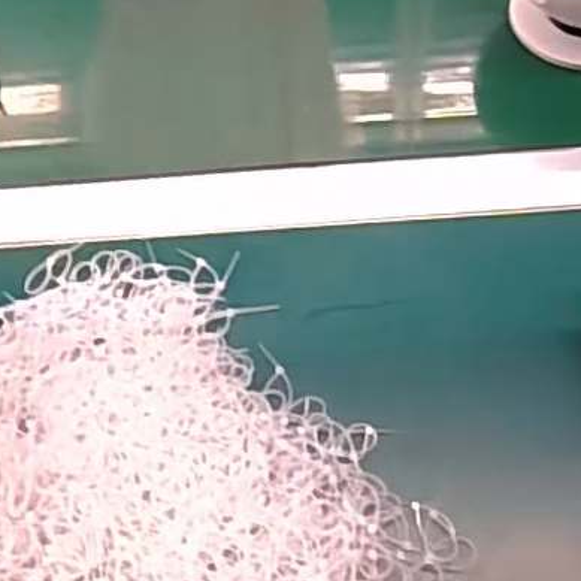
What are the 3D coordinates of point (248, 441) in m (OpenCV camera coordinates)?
(-0.020, 0.072, 0.446)

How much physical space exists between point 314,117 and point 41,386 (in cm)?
23.2

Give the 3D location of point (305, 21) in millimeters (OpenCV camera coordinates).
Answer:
(10, -177, 593)

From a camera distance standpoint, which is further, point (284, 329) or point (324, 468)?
point (284, 329)

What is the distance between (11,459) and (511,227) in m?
0.288

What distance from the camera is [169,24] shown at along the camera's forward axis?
603mm

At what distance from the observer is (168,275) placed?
0.504 m

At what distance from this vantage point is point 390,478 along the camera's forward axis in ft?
1.526

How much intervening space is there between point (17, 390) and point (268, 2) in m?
0.311

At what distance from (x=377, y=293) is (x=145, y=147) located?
7.11 inches

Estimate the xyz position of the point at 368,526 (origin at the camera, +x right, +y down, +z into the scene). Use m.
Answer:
(0.036, 0.109, 0.435)

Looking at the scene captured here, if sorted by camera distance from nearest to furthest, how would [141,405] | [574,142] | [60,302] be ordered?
[141,405] → [60,302] → [574,142]

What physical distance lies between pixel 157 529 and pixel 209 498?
1.06 inches

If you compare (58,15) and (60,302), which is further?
(58,15)

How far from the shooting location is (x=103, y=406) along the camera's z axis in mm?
441

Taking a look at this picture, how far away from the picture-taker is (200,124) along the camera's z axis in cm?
57.3

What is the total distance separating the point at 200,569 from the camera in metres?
0.415

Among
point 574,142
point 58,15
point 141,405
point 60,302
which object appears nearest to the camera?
point 141,405

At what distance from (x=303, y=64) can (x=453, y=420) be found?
244 millimetres

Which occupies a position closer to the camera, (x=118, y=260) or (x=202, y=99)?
(x=118, y=260)

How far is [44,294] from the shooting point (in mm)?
497

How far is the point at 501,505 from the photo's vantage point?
0.451 metres

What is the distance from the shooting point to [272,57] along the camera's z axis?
0.583m
